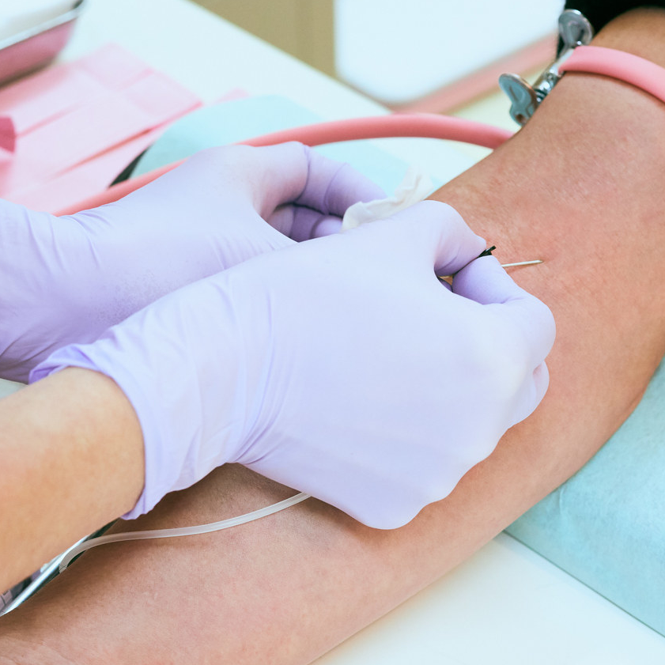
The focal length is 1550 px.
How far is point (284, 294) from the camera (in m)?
0.505
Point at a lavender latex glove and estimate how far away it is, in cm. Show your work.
Pixel: (334, 367)
Opposite edges: (37, 377), (555, 337)
Span in pixels = √((555 - 37)² + (377 - 337)²) = 520 px
True span ≈ 17.0 cm
Distance from the camera = focal length × true span / span in pixels = 1550 × 17.0 / 520 = 50.7 cm
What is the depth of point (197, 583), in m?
0.512
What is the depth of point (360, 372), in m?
0.506
